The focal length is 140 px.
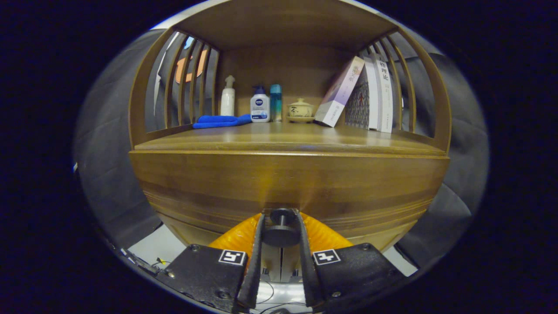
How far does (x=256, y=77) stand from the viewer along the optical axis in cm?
39.5

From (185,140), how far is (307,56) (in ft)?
1.59

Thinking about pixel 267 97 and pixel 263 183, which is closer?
pixel 263 183

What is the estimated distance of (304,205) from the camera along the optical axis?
0.13 m

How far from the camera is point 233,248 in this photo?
7.2cm

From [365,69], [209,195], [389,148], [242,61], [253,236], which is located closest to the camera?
[253,236]

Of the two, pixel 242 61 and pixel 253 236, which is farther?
pixel 242 61

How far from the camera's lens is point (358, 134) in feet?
0.64

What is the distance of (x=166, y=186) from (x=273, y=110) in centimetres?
37.1

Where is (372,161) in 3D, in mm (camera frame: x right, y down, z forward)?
(84, 2, 112)

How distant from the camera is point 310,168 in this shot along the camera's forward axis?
0.12 meters

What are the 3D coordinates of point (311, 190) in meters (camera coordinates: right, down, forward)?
(0.026, 0.033, 0.126)

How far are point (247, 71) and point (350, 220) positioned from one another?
0.54 m

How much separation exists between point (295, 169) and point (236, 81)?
0.46 meters

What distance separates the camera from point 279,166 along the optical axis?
119 mm

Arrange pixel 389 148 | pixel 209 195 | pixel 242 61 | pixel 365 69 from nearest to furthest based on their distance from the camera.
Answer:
pixel 389 148, pixel 209 195, pixel 365 69, pixel 242 61

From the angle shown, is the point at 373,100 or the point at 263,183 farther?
the point at 373,100

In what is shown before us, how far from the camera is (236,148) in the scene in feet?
0.40

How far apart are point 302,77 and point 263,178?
436mm

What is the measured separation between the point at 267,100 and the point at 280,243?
0.41m

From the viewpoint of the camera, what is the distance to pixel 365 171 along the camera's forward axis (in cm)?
11.6

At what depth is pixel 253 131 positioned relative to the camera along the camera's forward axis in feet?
0.70

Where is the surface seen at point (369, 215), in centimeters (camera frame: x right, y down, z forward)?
(10.8, 8.0, 13.6)
